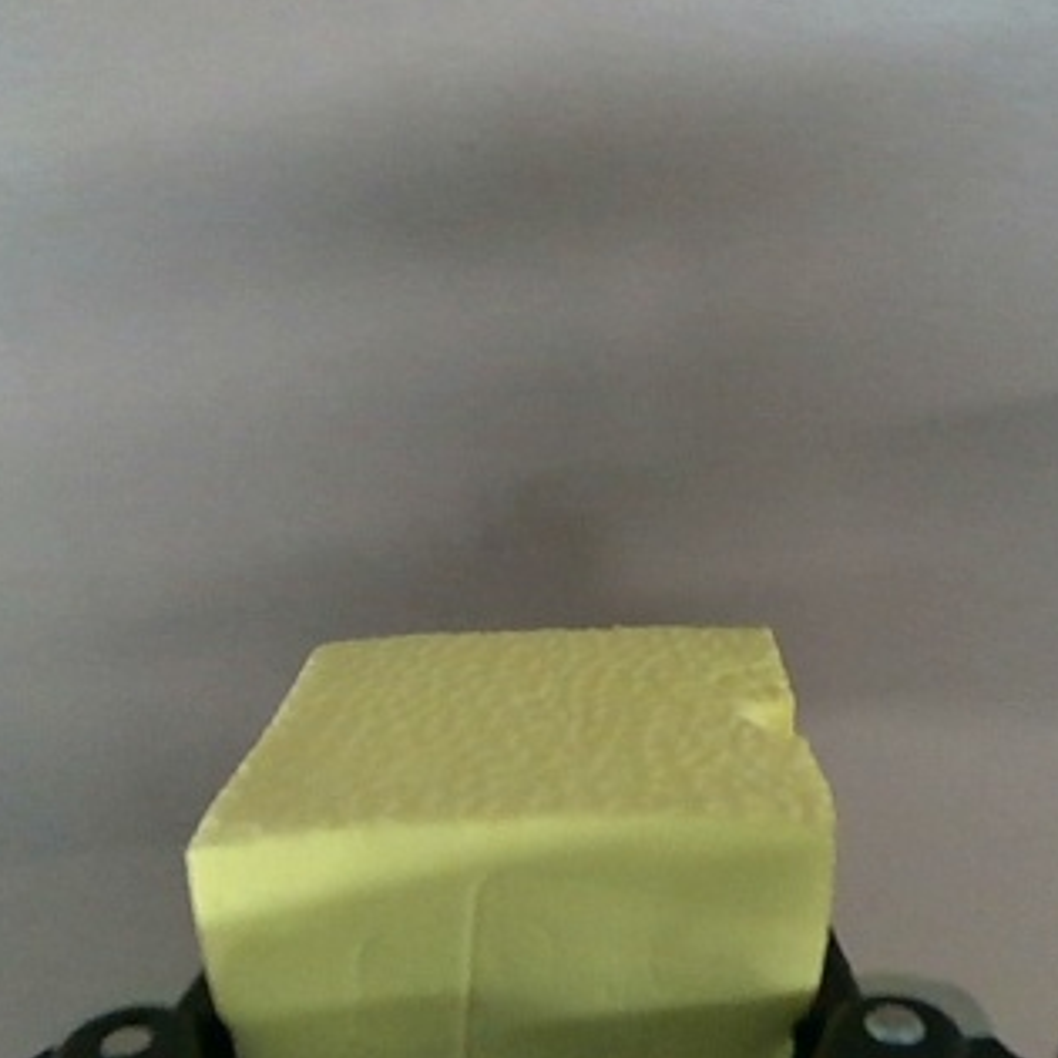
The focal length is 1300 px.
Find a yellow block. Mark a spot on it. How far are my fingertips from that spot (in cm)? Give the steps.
Where the fingertips would meet: pixel (543, 898), depth ≈ 16.4 cm
Yellow block: pixel (512, 871), depth ≈ 11.4 cm
Forward = object depth - fingertip depth = 11.4 - 16.4 = -5.0 cm
Right of the fingertips ≈ 0.1 cm
Down from the fingertips ≈ -2.1 cm
Straight-line distance = sqrt(forward^2 + right^2 + down^2) = sqrt((-5.0)^2 + 0.1^2 + (-2.1)^2) = 5.4 cm
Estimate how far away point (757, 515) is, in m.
0.257
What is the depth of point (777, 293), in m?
0.244
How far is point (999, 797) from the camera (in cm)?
26.5
